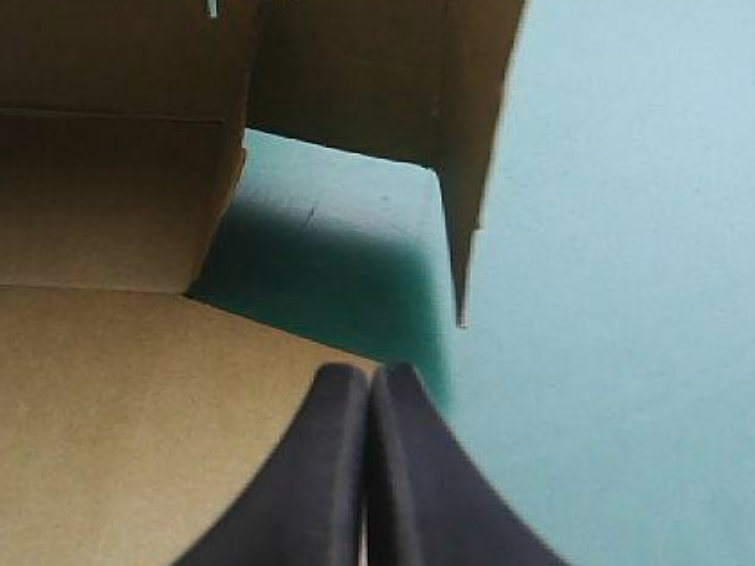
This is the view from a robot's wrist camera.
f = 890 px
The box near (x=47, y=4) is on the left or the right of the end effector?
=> left
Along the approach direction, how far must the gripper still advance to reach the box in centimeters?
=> 28 cm
